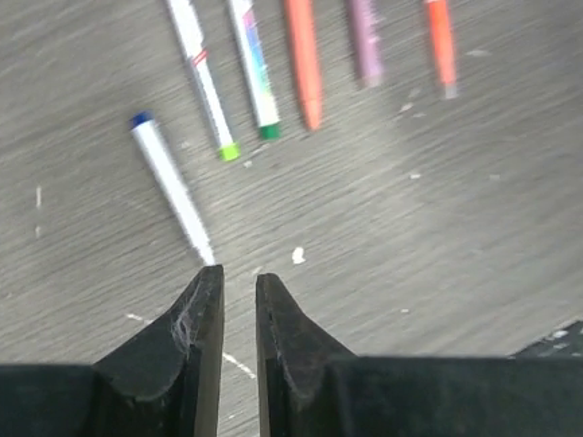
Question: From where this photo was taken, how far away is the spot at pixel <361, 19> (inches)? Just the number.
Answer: 10.7

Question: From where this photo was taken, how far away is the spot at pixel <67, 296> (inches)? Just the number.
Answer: 10.3

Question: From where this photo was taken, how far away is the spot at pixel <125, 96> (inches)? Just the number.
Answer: 10.1

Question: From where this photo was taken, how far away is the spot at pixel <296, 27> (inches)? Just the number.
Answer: 10.4

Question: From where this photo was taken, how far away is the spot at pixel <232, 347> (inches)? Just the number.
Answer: 11.3

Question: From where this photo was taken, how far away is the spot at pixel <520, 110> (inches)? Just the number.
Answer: 12.3

